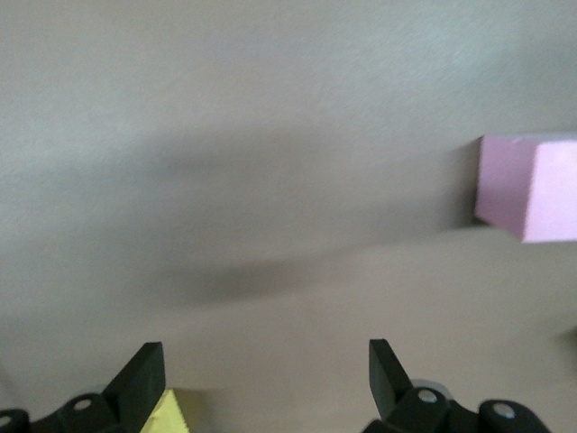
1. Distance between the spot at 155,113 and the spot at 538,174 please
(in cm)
About 25.2 centimeters apart.
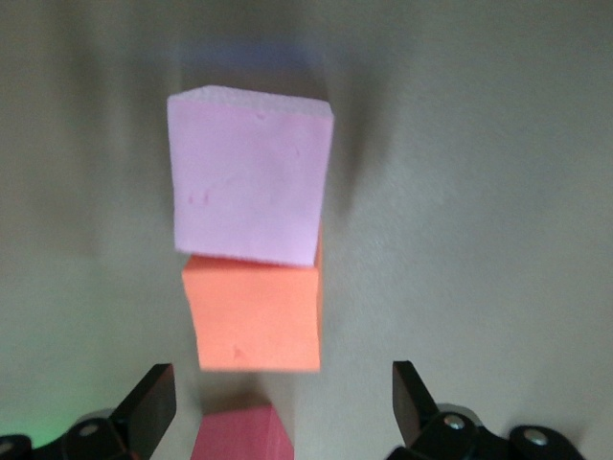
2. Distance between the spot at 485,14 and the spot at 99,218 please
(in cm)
About 23.2 centimeters apart.
